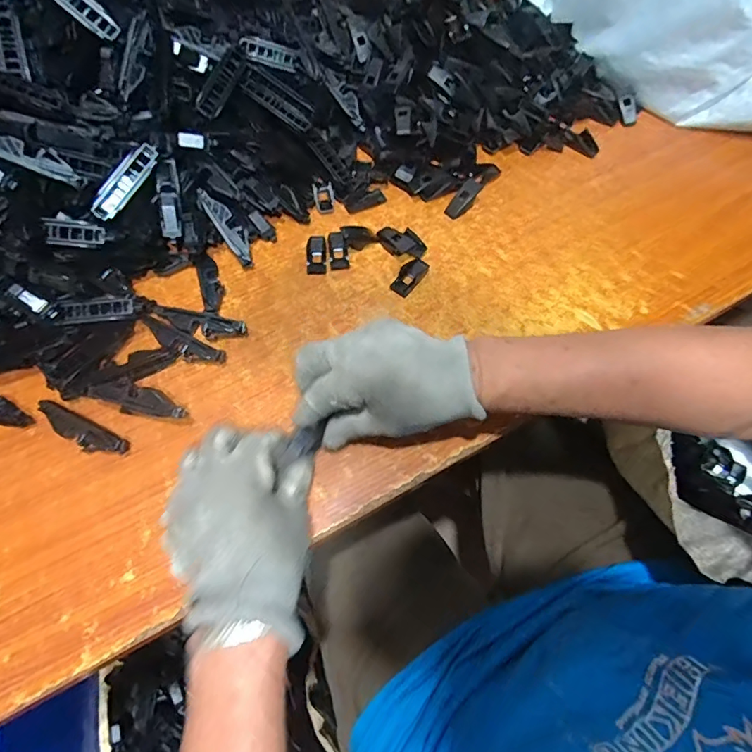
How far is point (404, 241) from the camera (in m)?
0.433
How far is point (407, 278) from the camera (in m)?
0.428
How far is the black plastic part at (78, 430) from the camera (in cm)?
36.0
